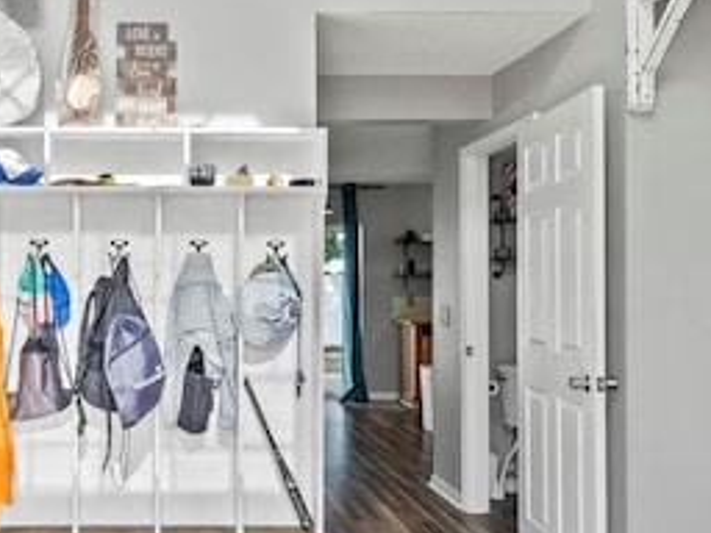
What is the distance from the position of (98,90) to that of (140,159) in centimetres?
32

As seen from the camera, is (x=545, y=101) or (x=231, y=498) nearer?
(x=231, y=498)

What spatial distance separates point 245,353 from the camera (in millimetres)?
3437

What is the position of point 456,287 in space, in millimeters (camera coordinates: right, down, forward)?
(594, 131, 5645)

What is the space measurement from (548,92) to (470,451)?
7.11 ft

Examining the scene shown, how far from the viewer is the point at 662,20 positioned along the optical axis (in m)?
3.35

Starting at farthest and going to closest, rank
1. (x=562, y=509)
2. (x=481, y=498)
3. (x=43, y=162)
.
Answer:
(x=481, y=498) → (x=562, y=509) → (x=43, y=162)

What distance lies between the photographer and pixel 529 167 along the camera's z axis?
4.25 metres

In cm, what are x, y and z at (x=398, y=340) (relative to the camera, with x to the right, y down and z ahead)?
(44, 86, 1040)

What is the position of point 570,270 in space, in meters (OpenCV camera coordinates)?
(0.85, 0.02, 3.80)

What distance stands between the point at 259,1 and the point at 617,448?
2224 mm

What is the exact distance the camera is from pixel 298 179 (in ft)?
11.1

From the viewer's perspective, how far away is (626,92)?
11.5 feet

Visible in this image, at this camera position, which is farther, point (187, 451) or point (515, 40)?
point (515, 40)

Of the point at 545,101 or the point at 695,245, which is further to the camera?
the point at 545,101

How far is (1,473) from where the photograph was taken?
286 centimetres

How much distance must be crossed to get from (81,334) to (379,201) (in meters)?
7.53

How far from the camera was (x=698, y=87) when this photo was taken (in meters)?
3.54

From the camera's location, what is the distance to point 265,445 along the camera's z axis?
343 cm

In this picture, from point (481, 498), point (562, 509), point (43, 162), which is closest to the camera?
point (43, 162)

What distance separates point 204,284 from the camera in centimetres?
326

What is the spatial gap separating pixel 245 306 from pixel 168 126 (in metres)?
0.76

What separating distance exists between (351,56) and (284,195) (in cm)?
120
